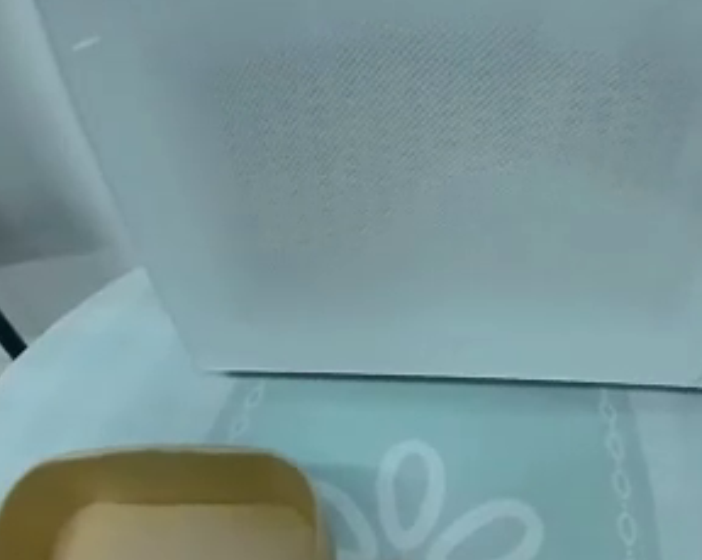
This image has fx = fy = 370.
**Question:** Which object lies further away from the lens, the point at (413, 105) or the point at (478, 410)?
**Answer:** point at (478, 410)

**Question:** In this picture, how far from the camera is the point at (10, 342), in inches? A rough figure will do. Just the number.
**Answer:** 21

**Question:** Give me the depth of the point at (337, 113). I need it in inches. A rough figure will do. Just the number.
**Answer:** 6

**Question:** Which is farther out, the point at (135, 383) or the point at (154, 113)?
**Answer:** point at (135, 383)

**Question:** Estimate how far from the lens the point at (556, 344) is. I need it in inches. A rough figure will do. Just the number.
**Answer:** 8

